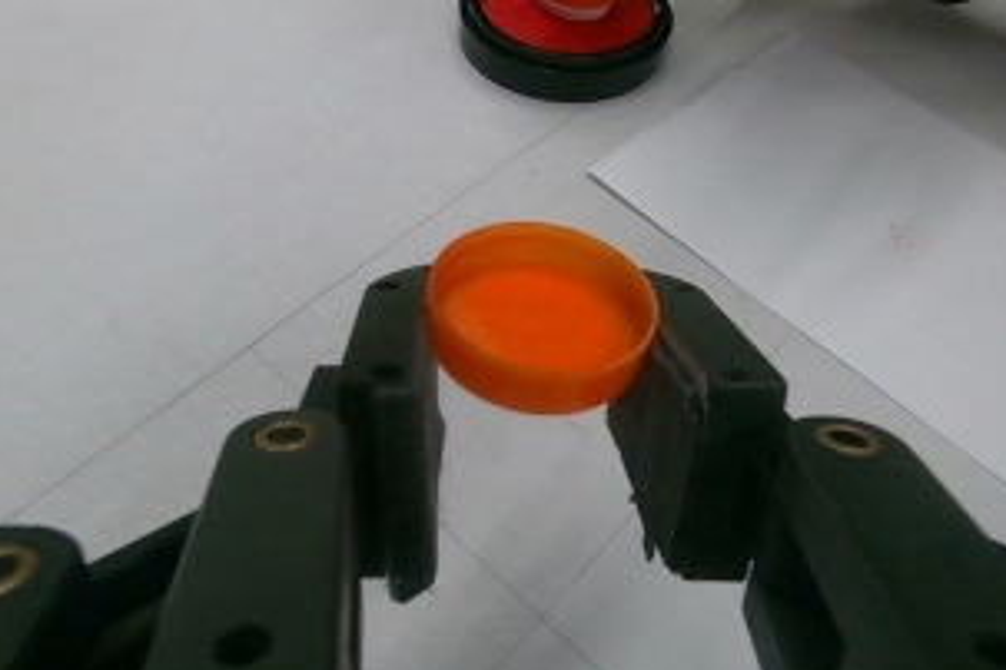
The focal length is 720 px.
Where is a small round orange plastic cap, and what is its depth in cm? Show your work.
Pixel: (542, 306)
Endpoints: (429, 318), (655, 318)
Size in the image = 655 - 429 = 226 px
Real size: about 3.1 cm
Depth = focal length * real size / size in the image = 720 * 3.1 / 226 = 9.9 cm
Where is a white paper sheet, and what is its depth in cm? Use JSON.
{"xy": [984, 290], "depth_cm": 19.2}
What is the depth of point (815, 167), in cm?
21.4
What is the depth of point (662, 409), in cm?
9.2
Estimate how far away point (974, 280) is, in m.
0.193
